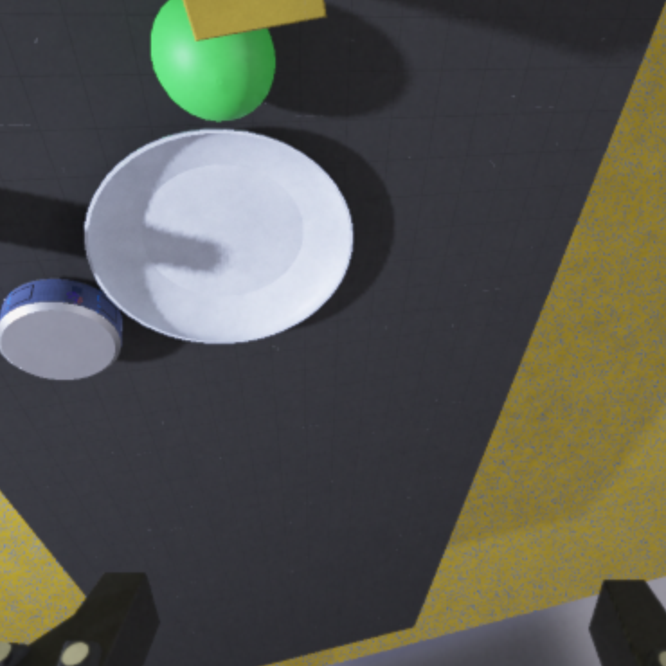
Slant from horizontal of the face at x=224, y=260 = 0°
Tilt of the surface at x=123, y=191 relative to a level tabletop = 26°
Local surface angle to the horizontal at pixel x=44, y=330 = 0°
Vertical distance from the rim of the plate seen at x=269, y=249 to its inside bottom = 2.1 cm
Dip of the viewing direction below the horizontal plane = 43°
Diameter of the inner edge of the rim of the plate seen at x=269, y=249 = 18.9 cm
